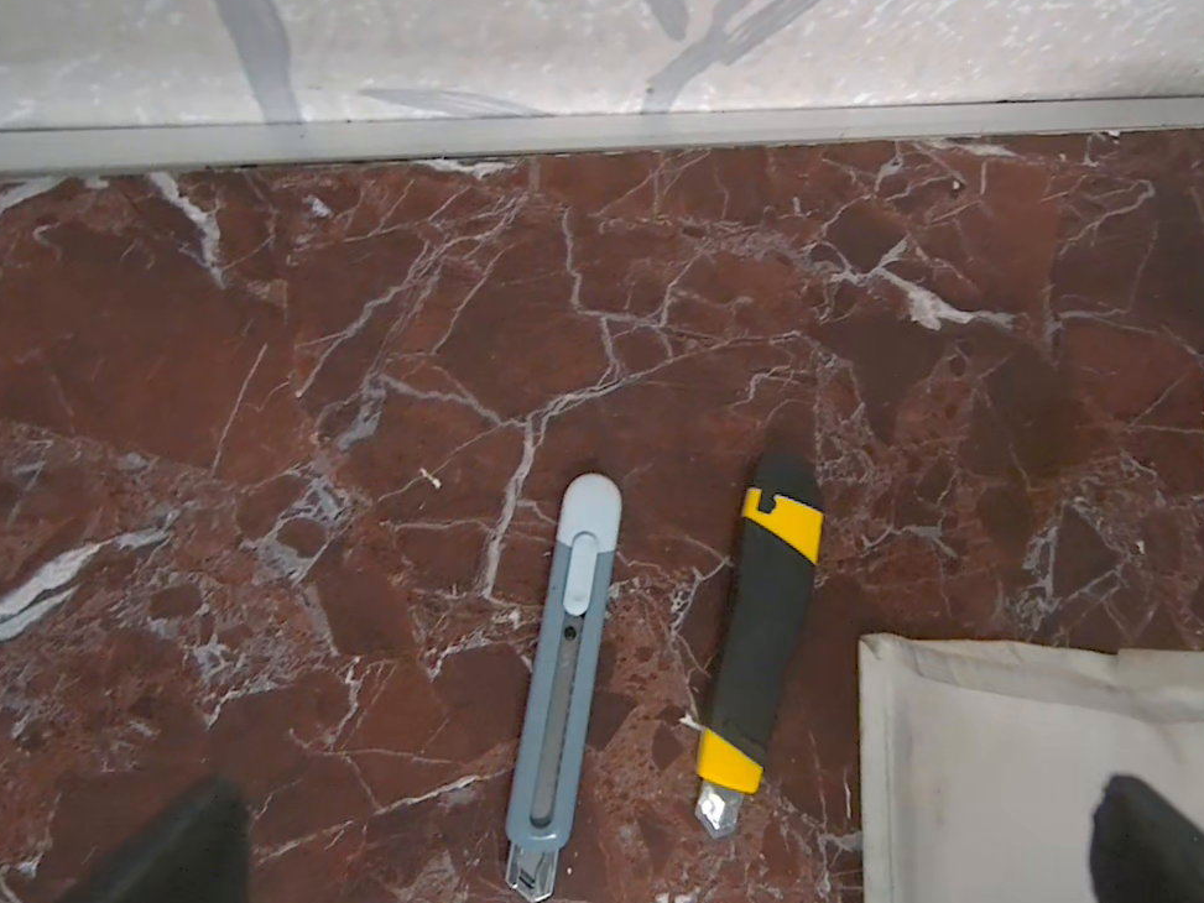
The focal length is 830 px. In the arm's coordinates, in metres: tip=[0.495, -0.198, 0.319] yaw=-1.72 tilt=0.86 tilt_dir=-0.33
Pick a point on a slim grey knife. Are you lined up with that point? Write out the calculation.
Slim grey knife: at (567, 679)
Spot straight below the gripper: (541, 736)
Gap right in the picture: about 0.011 m
Gap up in the picture: about 0.022 m
Picture right, in the arm's axes = (cos(yaw), sin(yaw)) = (cos(-1.72), sin(-1.72)) = (-0.149, -0.989)
Picture up, in the arm's axes = (-sin(yaw), cos(yaw)) = (0.989, -0.149)
Move = gap right * picture right + gap up * picture up = 0.011 * (-0.149, -0.989) + 0.022 * (0.989, -0.149) = (0.020, -0.014) m
New position = tip + move = (0.495, -0.198) + (0.020, -0.014) = (0.515, -0.212) m
Length of the move = sqrt(0.020^2 + (-0.014)^2) = 0.024 m
Lined up (within 0.02 m)? 0.024 >= 0.02, so no
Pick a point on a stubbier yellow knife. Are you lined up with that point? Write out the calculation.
Stubbier yellow knife: at (761, 629)
Spot straight below the gripper: (541, 736)
Gap right in the picture: about 0.098 m
Gap up in the picture: about 0.043 m
Picture right, in the arm's axes = (cos(yaw), sin(yaw)) = (cos(-1.72), sin(-1.72)) = (-0.149, -0.989)
Picture up, in the arm's axes = (-sin(yaw), cos(yaw)) = (0.989, -0.149)
Move = gap right * picture right + gap up * picture up = 0.098 * (-0.149, -0.989) + 0.043 * (0.989, -0.149) = (0.028, -0.103) m
New position = tip + move = (0.495, -0.198) + (0.028, -0.103) = (0.523, -0.301) m
Length of the move = sqrt(0.028^2 + (-0.103)^2) = 0.107 m
Lined up (within 0.02 m)? 0.107 >= 0.02, so no
